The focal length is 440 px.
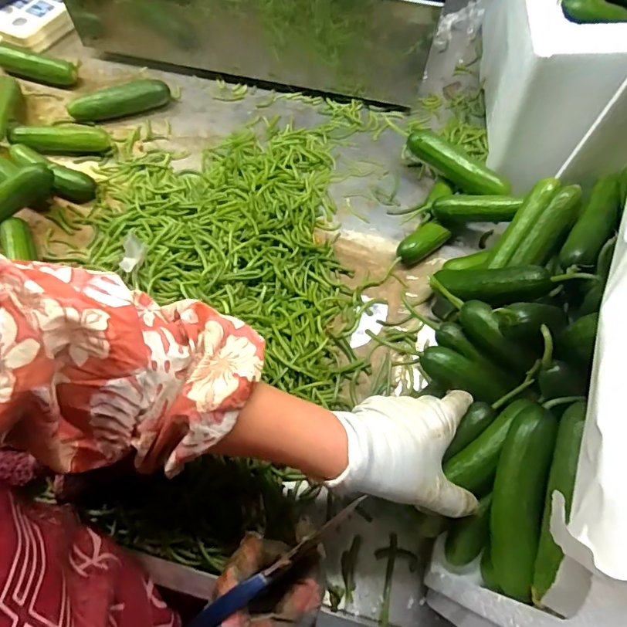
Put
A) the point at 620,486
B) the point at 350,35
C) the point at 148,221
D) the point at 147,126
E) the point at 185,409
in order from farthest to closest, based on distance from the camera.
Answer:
the point at 350,35, the point at 147,126, the point at 148,221, the point at 185,409, the point at 620,486

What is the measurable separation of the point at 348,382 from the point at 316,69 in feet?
1.530

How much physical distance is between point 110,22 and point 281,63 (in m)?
0.256

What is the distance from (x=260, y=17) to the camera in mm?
692

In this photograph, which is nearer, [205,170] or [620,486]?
[620,486]

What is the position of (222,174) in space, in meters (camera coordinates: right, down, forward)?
(-0.114, -0.175, 0.556)

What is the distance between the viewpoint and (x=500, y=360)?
39.3 centimetres

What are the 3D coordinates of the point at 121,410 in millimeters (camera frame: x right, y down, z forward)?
(-111, 56, 256)

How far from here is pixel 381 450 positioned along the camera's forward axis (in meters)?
0.301

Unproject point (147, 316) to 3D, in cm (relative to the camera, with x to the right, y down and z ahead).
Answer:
(-10.6, 0.2, 28.1)

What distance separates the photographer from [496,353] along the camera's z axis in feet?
1.295

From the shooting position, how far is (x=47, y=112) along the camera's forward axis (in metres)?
0.613

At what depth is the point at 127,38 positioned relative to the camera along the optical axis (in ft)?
2.168

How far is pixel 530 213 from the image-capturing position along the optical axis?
1.486 feet

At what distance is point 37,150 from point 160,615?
21.26 inches

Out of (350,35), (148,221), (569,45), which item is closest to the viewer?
(569,45)

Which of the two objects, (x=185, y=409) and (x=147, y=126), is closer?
(x=185, y=409)

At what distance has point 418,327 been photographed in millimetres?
490

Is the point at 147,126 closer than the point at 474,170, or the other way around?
the point at 474,170

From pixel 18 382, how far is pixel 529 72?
0.485 meters

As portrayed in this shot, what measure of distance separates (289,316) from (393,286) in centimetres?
13.1

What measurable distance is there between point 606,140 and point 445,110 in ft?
0.891

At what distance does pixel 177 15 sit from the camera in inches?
28.76
